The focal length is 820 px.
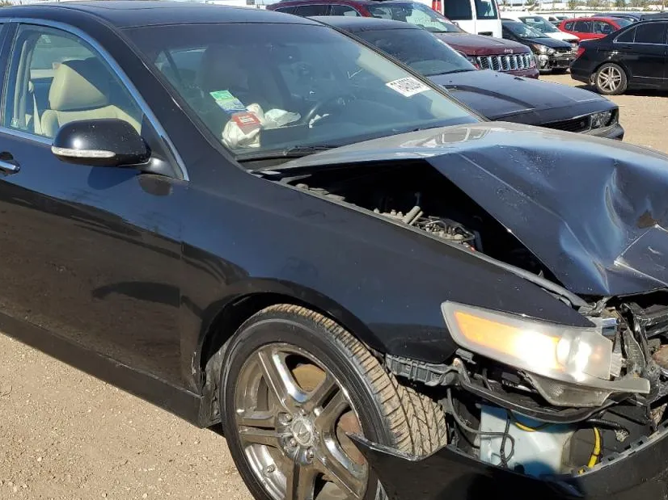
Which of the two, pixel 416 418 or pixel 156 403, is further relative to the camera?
pixel 156 403

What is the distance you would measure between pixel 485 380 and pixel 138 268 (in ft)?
4.36

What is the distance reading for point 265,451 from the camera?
2.81 meters

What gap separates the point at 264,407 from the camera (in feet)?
9.12

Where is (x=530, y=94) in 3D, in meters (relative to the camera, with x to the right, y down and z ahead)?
(1.67, -1.33, 6.98)

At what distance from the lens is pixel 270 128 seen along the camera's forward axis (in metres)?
3.15

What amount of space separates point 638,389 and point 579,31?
27362mm

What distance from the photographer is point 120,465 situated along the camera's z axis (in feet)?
10.6

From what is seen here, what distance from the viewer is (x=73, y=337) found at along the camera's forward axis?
130 inches

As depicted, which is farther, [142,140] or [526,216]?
[142,140]

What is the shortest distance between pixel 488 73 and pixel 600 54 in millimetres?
8732

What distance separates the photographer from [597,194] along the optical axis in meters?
2.65

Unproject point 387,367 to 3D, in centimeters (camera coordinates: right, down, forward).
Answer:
(15, 33, 229)

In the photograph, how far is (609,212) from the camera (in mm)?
2576

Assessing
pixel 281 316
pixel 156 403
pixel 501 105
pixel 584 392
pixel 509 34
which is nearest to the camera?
pixel 584 392

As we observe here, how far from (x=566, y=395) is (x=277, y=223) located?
1004 millimetres

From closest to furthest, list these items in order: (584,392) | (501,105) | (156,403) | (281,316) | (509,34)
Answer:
1. (584,392)
2. (281,316)
3. (156,403)
4. (501,105)
5. (509,34)

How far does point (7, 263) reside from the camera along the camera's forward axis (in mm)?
3478

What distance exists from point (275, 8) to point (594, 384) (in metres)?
14.7

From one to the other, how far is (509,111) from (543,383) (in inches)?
185

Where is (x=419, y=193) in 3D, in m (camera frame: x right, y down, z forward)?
(0.31, -0.21, 2.99)

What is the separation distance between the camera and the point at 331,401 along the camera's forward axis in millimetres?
2531
